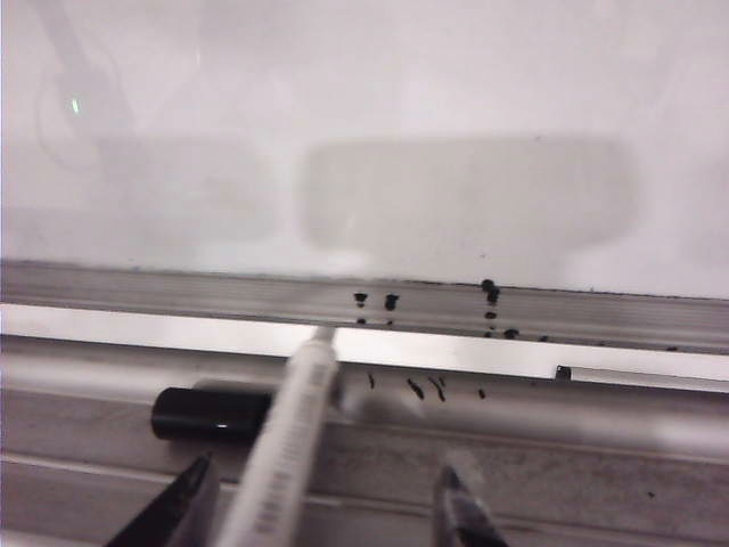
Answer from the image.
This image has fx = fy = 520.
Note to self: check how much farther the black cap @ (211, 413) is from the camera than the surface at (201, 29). 3.8 cm
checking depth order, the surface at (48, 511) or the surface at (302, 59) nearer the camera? the surface at (302, 59)
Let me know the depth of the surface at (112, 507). 14.0 cm
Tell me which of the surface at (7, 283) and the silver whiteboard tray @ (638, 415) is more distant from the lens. the surface at (7, 283)
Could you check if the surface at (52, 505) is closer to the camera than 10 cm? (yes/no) no
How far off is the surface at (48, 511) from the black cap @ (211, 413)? 4.9 cm
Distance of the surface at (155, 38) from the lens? 11.6 cm
